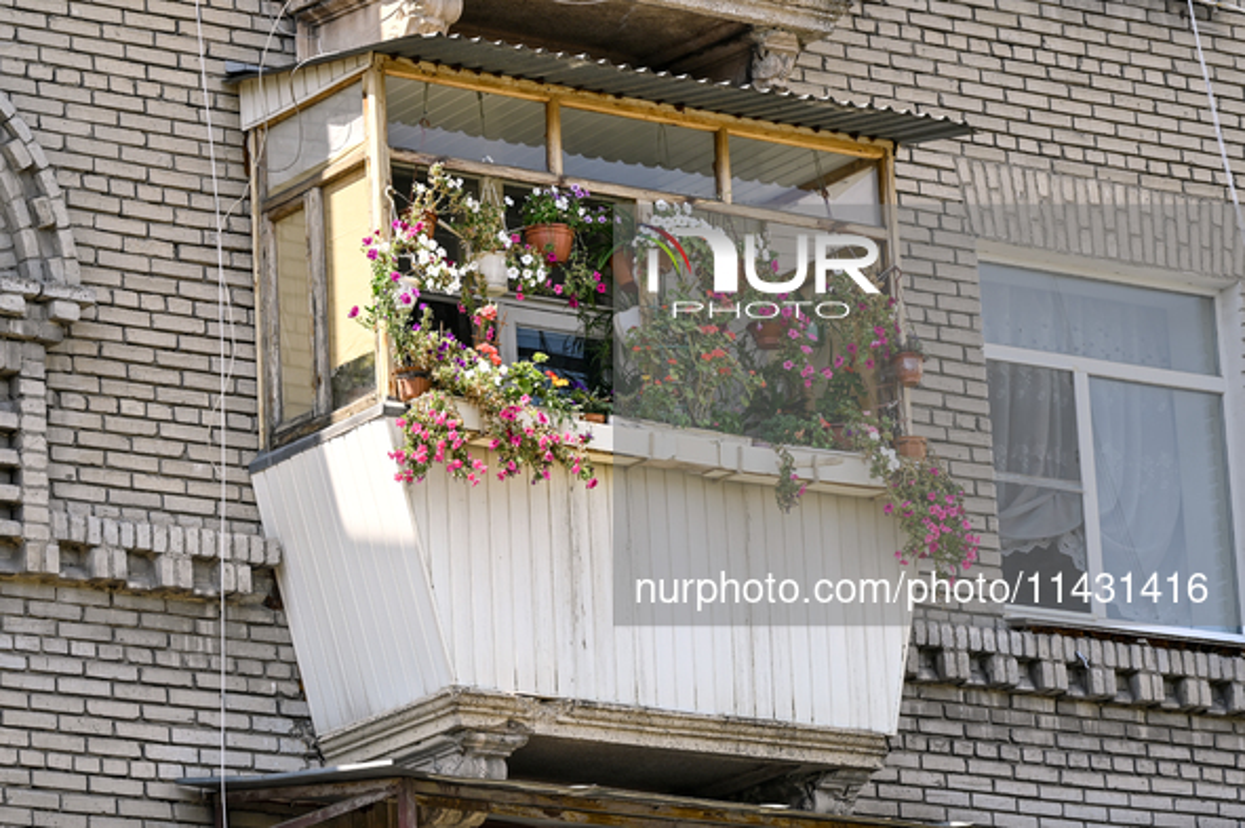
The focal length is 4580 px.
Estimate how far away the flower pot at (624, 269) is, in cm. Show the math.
Edges: (621, 246), (624, 292)
Actual span ≈ 19.4 cm
Span in the image = √((624 - 621)² + (292 - 246)²) = 46 px
Distance from the camera = focal length · actual span / span in the image = 4580 · 19.4 / 46 = 1931.6 cm
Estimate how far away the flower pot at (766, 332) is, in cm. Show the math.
Edges: (747, 328), (784, 328)
Actual span ≈ 16.1 cm
Span in the image = 784 - 747 = 37 px
Distance from the camera = focal length · actual span / span in the image = 4580 · 16.1 / 37 = 1992.9 cm
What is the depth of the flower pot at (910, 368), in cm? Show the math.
Edges: (908, 350), (908, 387)
Actual span ≈ 16.5 cm
Span in the image = 387 - 350 = 37 px
Distance from the camera = focal length · actual span / span in the image = 4580 · 16.5 / 37 = 2042.4 cm
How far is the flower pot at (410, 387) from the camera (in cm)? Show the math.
Edges: (395, 385), (431, 385)
Actual span ≈ 14.4 cm
Span in the image = 431 - 395 = 36 px
Distance from the camera = focal length · actual span / span in the image = 4580 · 14.4 / 36 = 1832.0 cm
